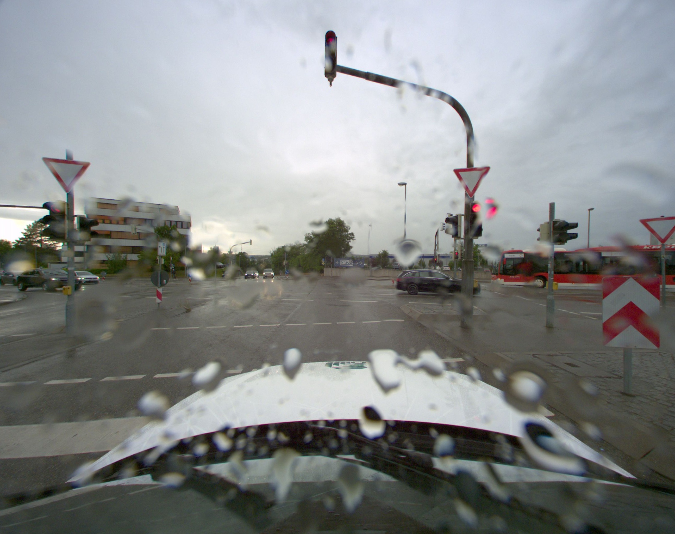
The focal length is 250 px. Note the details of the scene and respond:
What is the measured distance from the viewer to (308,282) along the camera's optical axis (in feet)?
91.4

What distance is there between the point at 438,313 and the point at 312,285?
1613cm

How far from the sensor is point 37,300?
45.2ft

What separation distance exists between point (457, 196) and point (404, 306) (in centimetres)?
407

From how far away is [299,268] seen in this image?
78.4m

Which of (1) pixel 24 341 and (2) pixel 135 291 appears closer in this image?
(1) pixel 24 341

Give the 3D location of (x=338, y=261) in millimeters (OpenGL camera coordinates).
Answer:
(-730, 672, -44979)

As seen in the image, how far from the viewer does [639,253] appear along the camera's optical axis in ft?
62.5

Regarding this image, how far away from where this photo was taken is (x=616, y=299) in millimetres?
2750

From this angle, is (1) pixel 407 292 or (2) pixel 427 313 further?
(1) pixel 407 292

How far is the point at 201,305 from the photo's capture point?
10901mm

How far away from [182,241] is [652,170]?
6547 centimetres

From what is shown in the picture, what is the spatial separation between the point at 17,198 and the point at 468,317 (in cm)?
1041

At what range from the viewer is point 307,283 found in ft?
82.6

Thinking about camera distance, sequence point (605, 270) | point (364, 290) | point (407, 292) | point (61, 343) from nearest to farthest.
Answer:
point (61, 343), point (407, 292), point (364, 290), point (605, 270)

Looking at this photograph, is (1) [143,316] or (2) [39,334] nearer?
(2) [39,334]

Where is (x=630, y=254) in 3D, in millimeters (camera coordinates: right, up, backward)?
(19838, 734, -17409)

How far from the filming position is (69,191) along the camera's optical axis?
579 centimetres

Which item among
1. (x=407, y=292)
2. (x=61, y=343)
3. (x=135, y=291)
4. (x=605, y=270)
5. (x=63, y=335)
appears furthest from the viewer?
(x=605, y=270)

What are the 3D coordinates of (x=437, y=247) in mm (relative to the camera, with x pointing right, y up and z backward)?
(11647, 2110, -30741)

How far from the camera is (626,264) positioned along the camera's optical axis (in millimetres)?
17609

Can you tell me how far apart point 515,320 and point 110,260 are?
6723 centimetres

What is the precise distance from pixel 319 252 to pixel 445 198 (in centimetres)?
4636
